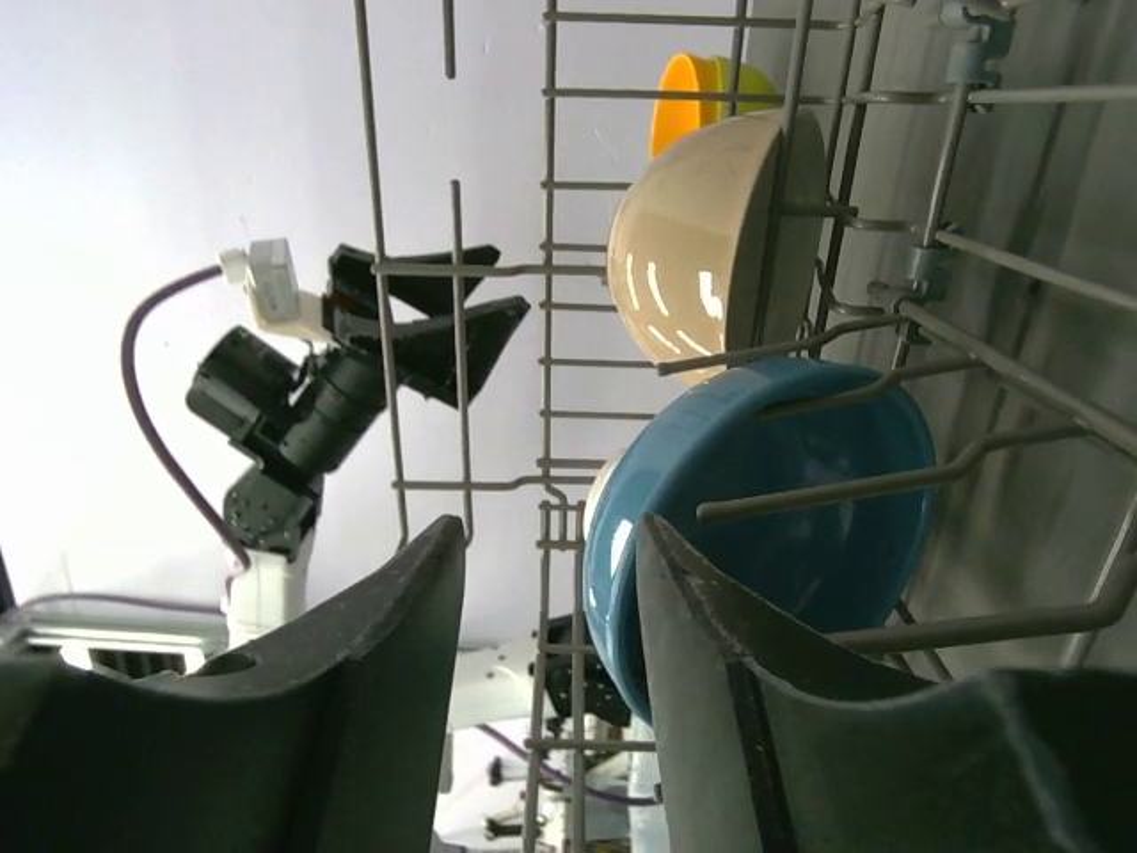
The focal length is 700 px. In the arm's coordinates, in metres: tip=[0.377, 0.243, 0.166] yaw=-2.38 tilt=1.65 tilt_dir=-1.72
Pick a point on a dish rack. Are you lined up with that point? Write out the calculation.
Dish rack: pixel (898, 302)
Where the gripper would land, going straight down: right of the image
Gap right in the image ≈ 0.076 m (measured parallel to the ground, though from here the point appears left of the landing spot)
Gap up in the image ≈ 0.071 m
Image right, in the arm's axes = (cos(yaw), sin(yaw)) = (cos(-2.38), sin(-2.38)) = (-0.724, -0.690)
Image up, in the arm's axes = (-sin(yaw), cos(yaw)) = (0.690, -0.724)
Move = gap right × image right + gap up × image up = 0.076 × (-0.724, -0.690) + 0.071 × (0.690, -0.724) = (-0.006, -0.104) m
Target = tip + move = (0.377, 0.243) + (-0.006, -0.104) = (0.371, 0.139) m
Length of the move = √((-0.006)² + (-0.104)²) = 0.104 m
Lined up (within 0.02 m)? 0.104 ≥ 0.02, so no
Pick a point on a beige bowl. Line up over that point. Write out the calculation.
Beige bowl: pixel (688, 230)
Where the gripper would land, going straight down: right of the image
Gap right in the image ≈ 0.096 m (measured parallel to the ground, though from here the point appears left of the landing spot)
Gap up in the image ≈ 0.081 m
Image right, in the arm's axes = (cos(yaw), sin(yaw)) = (cos(-2.38), sin(-2.38)) = (-0.724, -0.690)
Image up, in the arm's axes = (-sin(yaw), cos(yaw)) = (0.690, -0.724)
Move = gap right × image right + gap up × image up = 0.096 × (-0.724, -0.690) + 0.081 × (0.690, -0.724) = (-0.014, -0.125) m
Target = tip + move = (0.377, 0.243) + (-0.014, -0.125) = (0.363, 0.118) m
Length of the move = √((-0.014)² + (-0.125)²) = 0.126 m
Lined up before the move (within 0.02 m)? 0.126 ≥ 0.02, so no
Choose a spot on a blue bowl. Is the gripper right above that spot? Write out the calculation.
Blue bowl: pixel (835, 564)
Where the gripper would land, going straight down: right of the image
Gap right in the image ≈ -0.010 m
Gap up in the image ≈ 0.076 m
Image right, in the arm's axes = (cos(yaw), sin(yaw)) = (cos(-2.38), sin(-2.38)) = (-0.724, -0.690)
Image up, in the arm's axes = (-sin(yaw), cos(yaw)) = (0.690, -0.724)
Move = gap right × image right + gap up × image up = -0.010 × (-0.724, -0.690) + 0.076 × (0.690, -0.724) = (0.060, -0.048) m
Target = tip + move = (0.377, 0.243) + (0.060, -0.048) = (0.437, 0.195) m
Length of the move = √(0.060² + (-0.048)²) = 0.077 m
Lined up (within 0.02 m)? 0.077 ≥ 0.02, so no
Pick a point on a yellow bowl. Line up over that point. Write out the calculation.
Yellow bowl: pixel (688, 71)
Where the gripper would land, going straight down: right of the image
Gap right in the image ≈ 0.289 m (measured parallel to the ground, though from here the point appears left of the landing spot)
Gap up in the image ≈ 0.312 m
Image right, in the arm's axes = (cos(yaw), sin(yaw)) = (cos(-2.38), sin(-2.38)) = (-0.724, -0.690)
Image up, in the arm's axes = (-sin(yaw), cos(yaw)) = (0.690, -0.724)
Move = gap right × image right + gap up × image up = 0.289 × (-0.724, -0.690) + 0.312 × (0.690, -0.724) = (0.006, -0.425) m
Target = tip + move = (0.377, 0.243) + (0.006, -0.425) = (0.383, -0.182) m
Length of the move = √(0.006² + (-0.425)²) = 0.425 m
Lined up before the move (within 0.02 m)? 0.425 ≥ 0.02, so no
